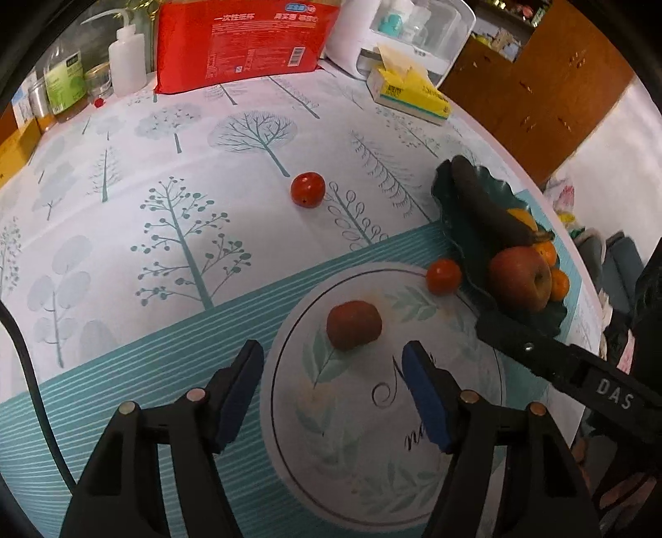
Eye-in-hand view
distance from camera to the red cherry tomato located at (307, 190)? 18.0cm.
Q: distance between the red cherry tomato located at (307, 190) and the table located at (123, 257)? About 14.7cm.
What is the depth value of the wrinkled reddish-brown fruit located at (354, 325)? 13.9cm.
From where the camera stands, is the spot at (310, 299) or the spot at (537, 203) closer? Looks like the spot at (310, 299).
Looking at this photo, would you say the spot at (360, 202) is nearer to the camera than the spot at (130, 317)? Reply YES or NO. NO
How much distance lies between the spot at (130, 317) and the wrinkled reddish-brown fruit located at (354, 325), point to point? 14.2cm or so.
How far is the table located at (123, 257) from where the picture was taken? Looks like 13.8cm.
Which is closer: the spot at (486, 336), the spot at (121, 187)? The spot at (486, 336) is the nearer one.
